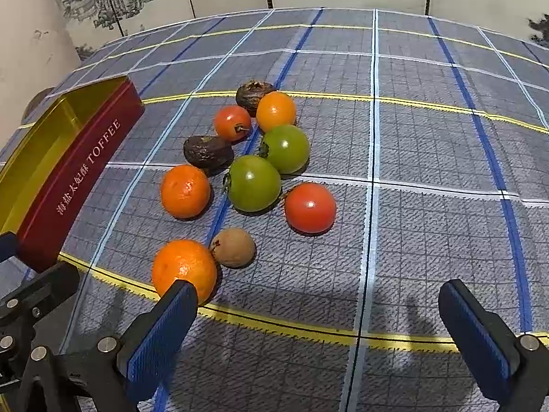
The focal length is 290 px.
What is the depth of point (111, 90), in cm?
27.9
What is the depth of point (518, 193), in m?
0.19
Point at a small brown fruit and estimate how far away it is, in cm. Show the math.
Position in the image: (232, 246)
Edges: (218, 233), (248, 263)
Size in the image = √((248 - 218)² + (263 - 233)²) = 42 px
Actual size ≈ 2.5 cm
Depth = focal length × actual size / size in the image = 290 × 2.5 / 42 = 17.3 cm
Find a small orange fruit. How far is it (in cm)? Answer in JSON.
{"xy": [186, 187], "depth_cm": 17.9}
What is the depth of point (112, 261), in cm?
17.6
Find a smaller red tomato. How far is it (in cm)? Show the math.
Position in the image: (308, 204)
Edges: (284, 208), (336, 208)
Size in the image = 336 - 284 = 52 px
Actual size ≈ 3.1 cm
Depth = focal length × actual size / size in the image = 290 × 3.1 / 52 = 17.3 cm
